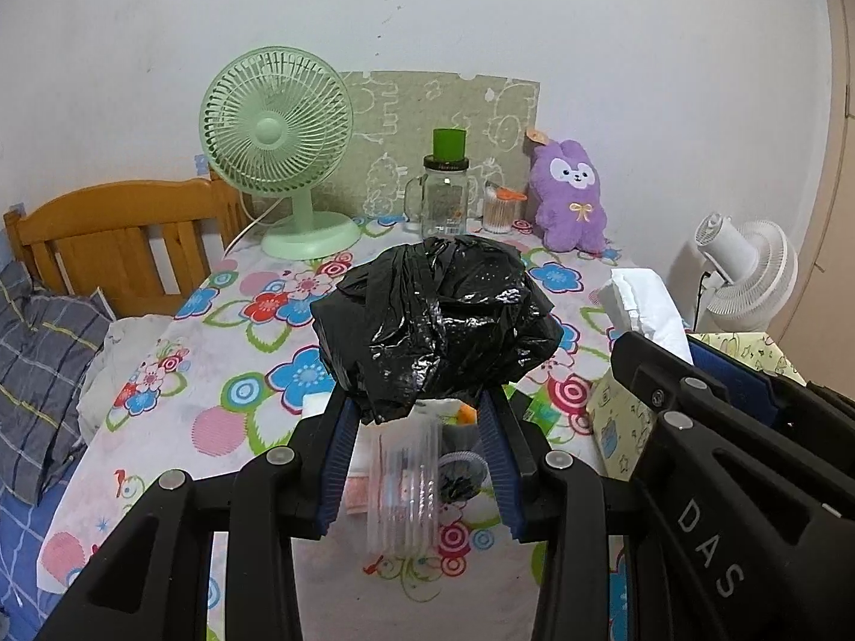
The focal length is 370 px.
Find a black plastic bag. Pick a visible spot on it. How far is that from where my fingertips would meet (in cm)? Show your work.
Where the fingertips would meet: at (415, 388), depth ≈ 13.1 cm
Black plastic bag: at (440, 317), depth ≈ 9.4 cm
Ahead = object depth - fingertip depth = 9.4 - 13.1 = -3.7 cm
Right of the fingertips ≈ 0.6 cm
Down from the fingertips ≈ -2.8 cm
Distance = sqrt(ahead^2 + right^2 + down^2) = sqrt((-3.7)^2 + 0.6^2 + (-2.8)^2) = 4.7 cm
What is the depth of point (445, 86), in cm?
59.4
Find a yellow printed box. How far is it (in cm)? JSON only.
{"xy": [621, 421], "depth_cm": 23.3}
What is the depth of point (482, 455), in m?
0.238
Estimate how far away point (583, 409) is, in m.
0.312
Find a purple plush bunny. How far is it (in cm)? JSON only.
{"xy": [570, 216], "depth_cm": 57.7}
